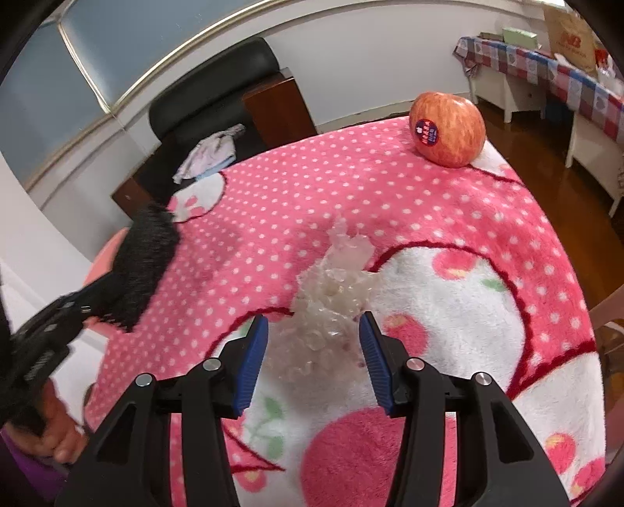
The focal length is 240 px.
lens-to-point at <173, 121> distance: 102 cm
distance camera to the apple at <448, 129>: 16 cm
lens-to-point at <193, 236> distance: 29 cm
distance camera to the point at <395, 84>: 117 cm
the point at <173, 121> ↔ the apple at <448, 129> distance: 139 cm
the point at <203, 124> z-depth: 102 cm
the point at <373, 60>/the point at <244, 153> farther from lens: the point at <373, 60>
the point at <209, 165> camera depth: 82 cm
